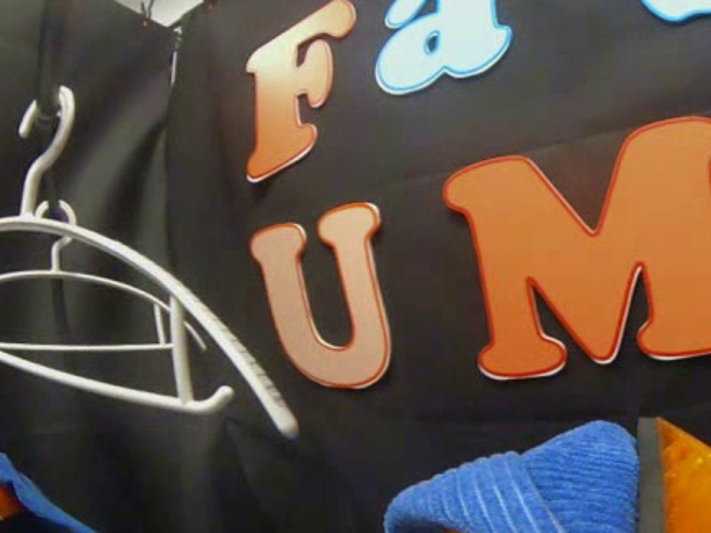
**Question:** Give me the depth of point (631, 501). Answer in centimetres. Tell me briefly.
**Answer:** The distance from the camera to point (631, 501) is 8.3 cm.

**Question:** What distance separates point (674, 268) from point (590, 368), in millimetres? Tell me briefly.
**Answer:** The vector from point (674, 268) to point (590, 368) has a length of 182 mm.

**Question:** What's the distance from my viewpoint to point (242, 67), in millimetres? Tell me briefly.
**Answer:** Seen from the camera, point (242, 67) lies at a depth of 1096 mm.

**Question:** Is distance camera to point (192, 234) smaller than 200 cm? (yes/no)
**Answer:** Yes.

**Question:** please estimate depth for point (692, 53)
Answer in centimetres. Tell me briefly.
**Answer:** Point (692, 53) sits 48.1 cm from the camera.

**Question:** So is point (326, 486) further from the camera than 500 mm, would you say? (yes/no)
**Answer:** Yes.

